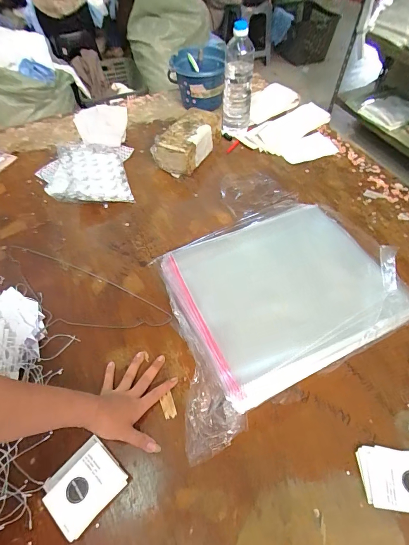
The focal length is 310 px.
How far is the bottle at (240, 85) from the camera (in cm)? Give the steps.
Edge pixels: (242, 18), (234, 138)
Actual size ≈ 31.6 cm
Apparent size = √((242 − 234)² + (138 − 18)²) = 120 px
Depth = focal length × actual size ÷ apparent size = 310 × 31.6 ÷ 120 = 81.6 cm
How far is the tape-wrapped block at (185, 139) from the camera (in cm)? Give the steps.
Edge pixels: (214, 113), (160, 169)
Actual size ≈ 21.2 cm
Apparent size = √((214 − 160)² + (169 − 113)²) = 78 px
Depth = focal length × actual size ÷ apparent size = 310 × 21.2 ÷ 78 = 84.3 cm
